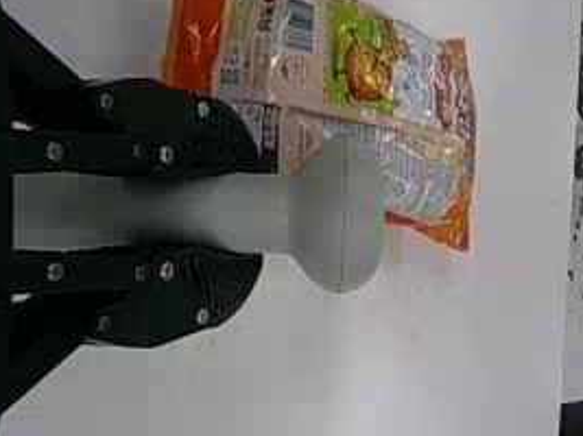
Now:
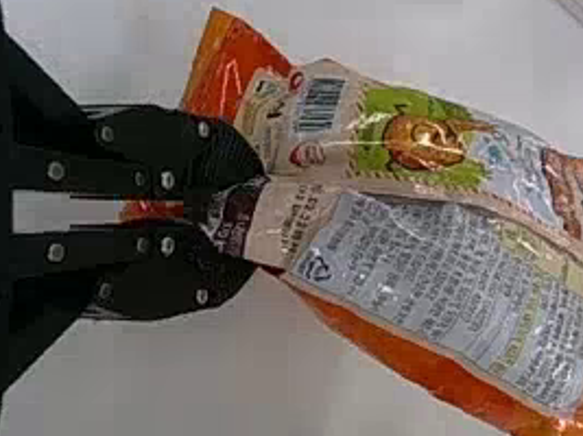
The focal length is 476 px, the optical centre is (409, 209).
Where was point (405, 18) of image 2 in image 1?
out of view
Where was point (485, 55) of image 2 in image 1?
out of view
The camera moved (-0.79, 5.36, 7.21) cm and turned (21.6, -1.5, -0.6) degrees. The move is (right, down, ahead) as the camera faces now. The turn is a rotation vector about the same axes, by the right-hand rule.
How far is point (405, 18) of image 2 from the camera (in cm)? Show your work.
Same point in image 1: out of view, so can't triangulate
Estimated depth ≈ 40.2 cm
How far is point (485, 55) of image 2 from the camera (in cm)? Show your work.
Same point in image 1: out of view, so can't triangulate
Estimated depth ≈ 45.8 cm
